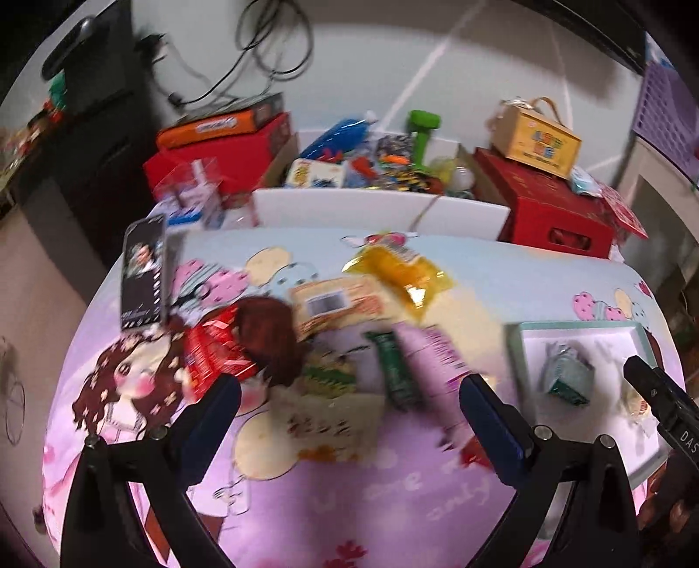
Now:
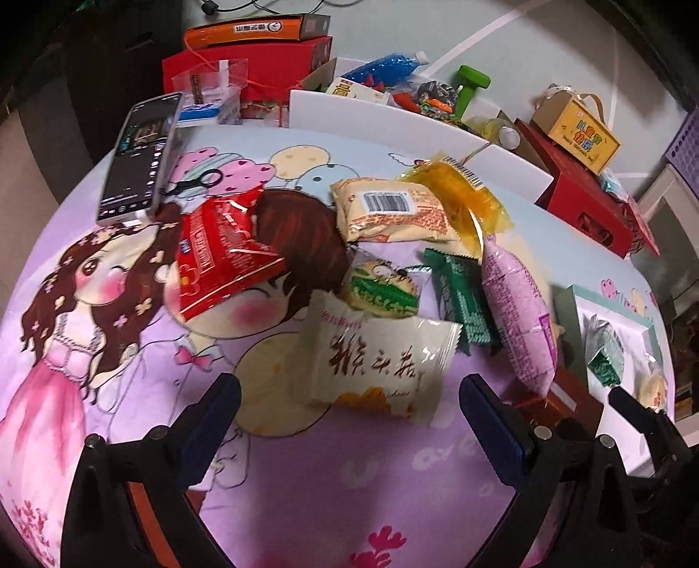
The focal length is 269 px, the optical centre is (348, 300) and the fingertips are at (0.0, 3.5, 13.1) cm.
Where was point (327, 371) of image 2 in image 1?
[287, 437]
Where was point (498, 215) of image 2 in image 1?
[434, 282]
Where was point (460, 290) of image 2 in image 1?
[392, 363]
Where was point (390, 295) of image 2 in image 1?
[335, 377]
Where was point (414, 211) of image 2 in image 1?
[350, 305]
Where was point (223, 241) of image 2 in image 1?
[214, 357]
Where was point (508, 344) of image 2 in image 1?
[428, 404]
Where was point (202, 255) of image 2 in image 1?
[202, 366]
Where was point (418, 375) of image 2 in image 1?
[357, 433]
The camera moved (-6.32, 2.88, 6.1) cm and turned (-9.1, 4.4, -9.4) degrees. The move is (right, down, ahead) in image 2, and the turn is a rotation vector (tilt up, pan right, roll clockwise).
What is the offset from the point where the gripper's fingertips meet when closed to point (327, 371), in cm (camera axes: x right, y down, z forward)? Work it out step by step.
Match in image 1: (287, 437)
Lens distortion: too large to triangulate
Depth ≈ 13.0 cm
Right of the camera = (x − centre x) × depth / focal length = (327 − 348) × 13.0 / 269 = -1.0 cm
Down from the camera = (y − centre y) × depth / focal length = (371 − 300) × 13.0 / 269 = 3.4 cm
Offset = (right, down, depth) − fingertips = (-1.0, 3.4, 13.0) − (0.0, 3.5, 13.1) = (-1.0, -0.1, -0.1) cm
Between the fingers? yes
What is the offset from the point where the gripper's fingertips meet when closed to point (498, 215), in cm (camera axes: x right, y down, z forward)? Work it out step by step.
Match in image 1: (434, 282)
Lens distortion: too large to triangulate
Depth ≈ 21.1 cm
Right of the camera ≈ 13.8 cm
Down from the camera ≈ -7.8 cm
Offset = (right, down, depth) − fingertips = (13.8, -7.8, 21.1) − (0.0, 3.5, 13.1) = (13.8, -11.3, 8.0) cm
Between the fingers? no
